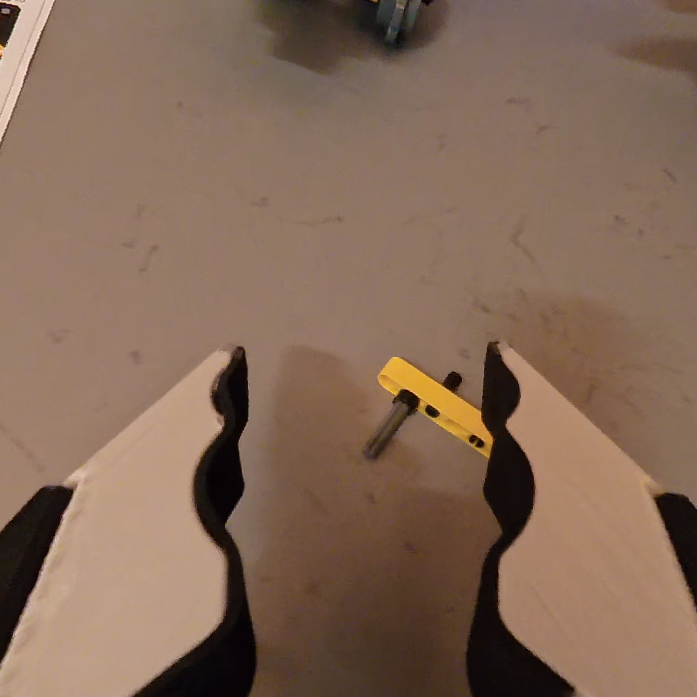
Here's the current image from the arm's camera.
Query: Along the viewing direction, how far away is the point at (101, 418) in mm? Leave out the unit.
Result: 169
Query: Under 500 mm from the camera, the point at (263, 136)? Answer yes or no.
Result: yes
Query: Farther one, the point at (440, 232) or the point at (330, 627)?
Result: point at (440, 232)
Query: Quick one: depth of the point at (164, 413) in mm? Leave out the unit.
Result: 111
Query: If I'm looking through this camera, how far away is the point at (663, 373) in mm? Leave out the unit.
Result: 212
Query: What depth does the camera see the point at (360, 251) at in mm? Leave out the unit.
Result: 217
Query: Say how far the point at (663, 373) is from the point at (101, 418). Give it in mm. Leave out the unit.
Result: 184
